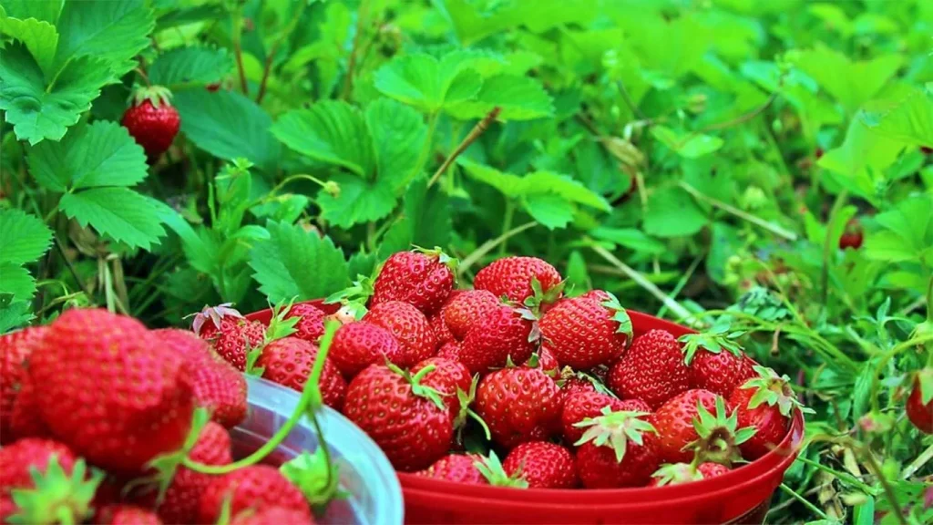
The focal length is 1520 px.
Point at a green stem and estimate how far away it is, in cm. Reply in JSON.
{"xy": [292, 420], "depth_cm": 38.8}
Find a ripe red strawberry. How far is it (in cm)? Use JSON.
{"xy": [111, 389], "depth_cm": 37.8}
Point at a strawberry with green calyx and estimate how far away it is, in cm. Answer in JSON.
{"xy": [400, 415], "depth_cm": 43.7}
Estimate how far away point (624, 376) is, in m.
0.498
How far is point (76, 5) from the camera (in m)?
0.587
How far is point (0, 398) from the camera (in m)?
0.405
